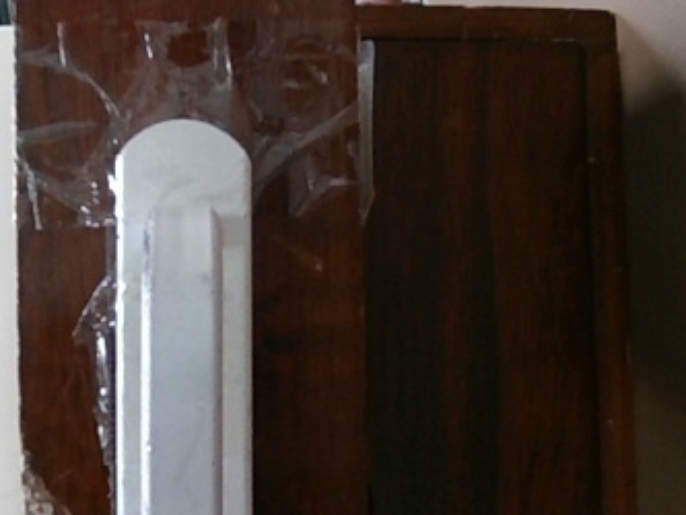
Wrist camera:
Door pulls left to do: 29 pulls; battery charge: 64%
(1) Is the spot at (569,427) or is the long white bar handle at (184,429) the farther one from the camera?
Solution: The spot at (569,427)
(2) Could you check if the spot at (672,112) is closer to the camera than 8 inches? (yes/no)
Solution: No
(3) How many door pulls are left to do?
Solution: There are 29 door pulls left to do.
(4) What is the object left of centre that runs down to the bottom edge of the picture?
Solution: It is a long white bar with a rounded top end, which looks like a handle.
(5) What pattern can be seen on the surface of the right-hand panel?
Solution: Vertical wood grain streaks
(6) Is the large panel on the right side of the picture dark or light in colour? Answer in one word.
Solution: Dark
(7) How much is the distance from the spot at (569,427) to the spot at (277,431)?
Solution: 5.8 inches
